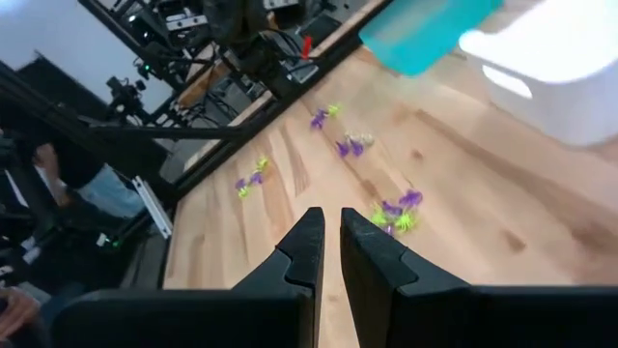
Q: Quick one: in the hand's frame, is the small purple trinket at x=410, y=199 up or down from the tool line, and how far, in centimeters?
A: Down: 8.5 centimeters
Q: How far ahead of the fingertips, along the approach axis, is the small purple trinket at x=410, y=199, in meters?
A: 0.200 meters
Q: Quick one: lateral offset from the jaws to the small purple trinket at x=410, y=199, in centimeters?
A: Right: 9.7 centimeters
